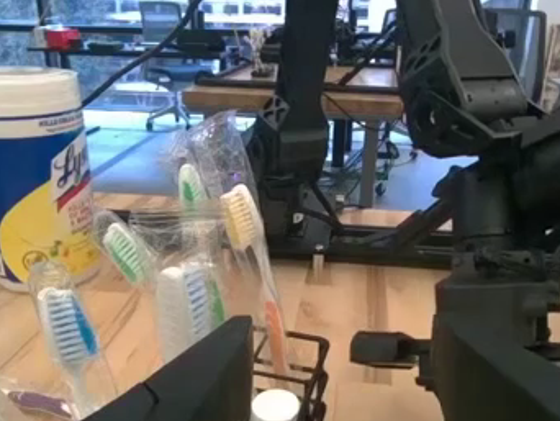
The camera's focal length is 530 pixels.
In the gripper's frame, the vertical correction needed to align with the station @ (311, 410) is 12.5cm down.
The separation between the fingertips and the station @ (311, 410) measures 18.2cm.
